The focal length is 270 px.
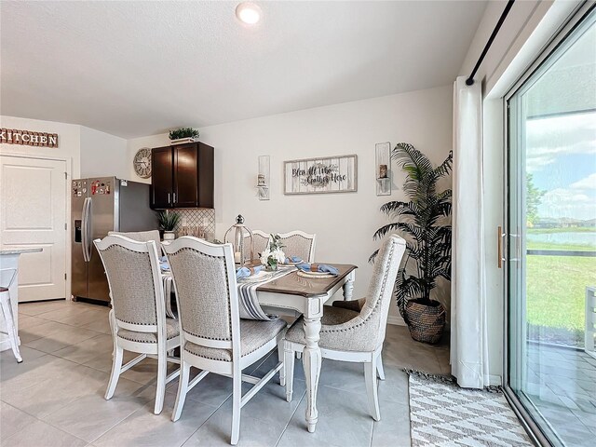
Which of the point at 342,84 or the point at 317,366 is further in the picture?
the point at 342,84

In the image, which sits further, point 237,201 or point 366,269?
point 237,201

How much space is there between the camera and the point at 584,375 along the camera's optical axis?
47.9 inches

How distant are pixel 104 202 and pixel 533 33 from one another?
4692 mm

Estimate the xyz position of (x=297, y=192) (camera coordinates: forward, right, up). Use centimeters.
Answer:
(359, -1, 42)

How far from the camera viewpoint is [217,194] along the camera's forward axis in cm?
414

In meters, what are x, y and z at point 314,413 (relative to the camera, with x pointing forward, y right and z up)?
(1.48, 0.09, -1.05)

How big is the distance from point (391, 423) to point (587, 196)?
150 cm

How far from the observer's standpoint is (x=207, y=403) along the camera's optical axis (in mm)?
1713

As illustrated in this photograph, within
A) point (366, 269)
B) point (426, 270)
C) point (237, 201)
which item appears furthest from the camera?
point (237, 201)

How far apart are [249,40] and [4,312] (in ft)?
9.95

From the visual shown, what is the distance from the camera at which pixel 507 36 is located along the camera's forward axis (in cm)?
153

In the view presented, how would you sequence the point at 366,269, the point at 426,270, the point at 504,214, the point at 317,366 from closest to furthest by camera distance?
the point at 317,366, the point at 504,214, the point at 426,270, the point at 366,269

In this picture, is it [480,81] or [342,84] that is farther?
[342,84]

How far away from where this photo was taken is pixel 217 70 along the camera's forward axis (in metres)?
2.63

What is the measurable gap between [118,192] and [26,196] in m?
1.41

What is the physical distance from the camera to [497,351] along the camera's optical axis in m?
1.92

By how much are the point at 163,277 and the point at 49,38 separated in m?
2.22

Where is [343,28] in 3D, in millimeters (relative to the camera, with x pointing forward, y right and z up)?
(2062, 348, 1505)

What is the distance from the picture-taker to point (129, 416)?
1578mm

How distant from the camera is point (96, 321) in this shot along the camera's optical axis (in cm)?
320

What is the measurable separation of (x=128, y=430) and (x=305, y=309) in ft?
3.87

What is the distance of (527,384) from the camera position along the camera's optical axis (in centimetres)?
167
